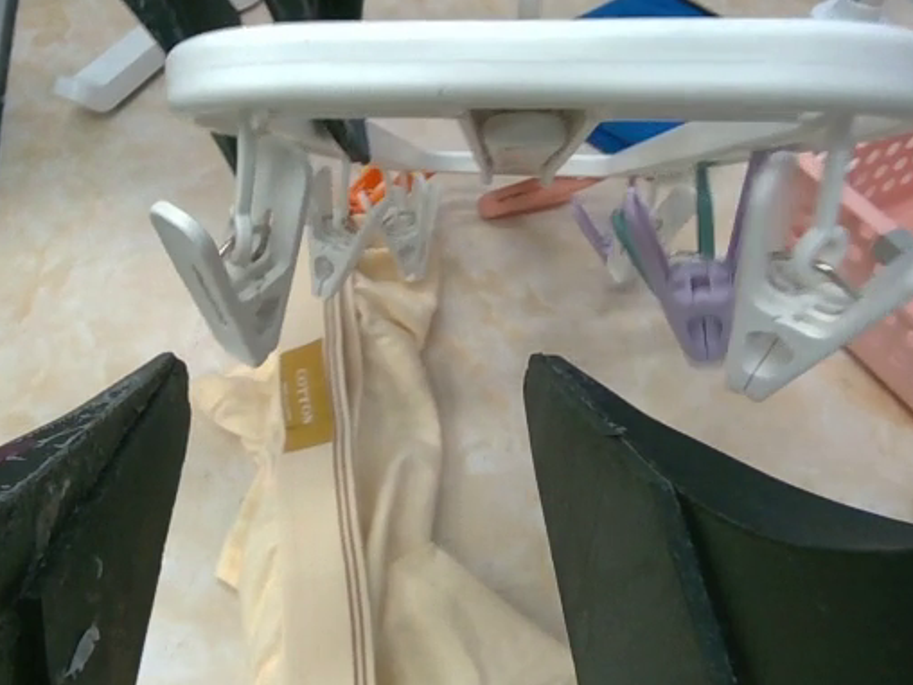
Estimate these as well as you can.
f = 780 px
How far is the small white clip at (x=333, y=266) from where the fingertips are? 7.5 cm
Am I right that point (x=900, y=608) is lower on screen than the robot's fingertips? yes
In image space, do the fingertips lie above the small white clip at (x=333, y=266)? no
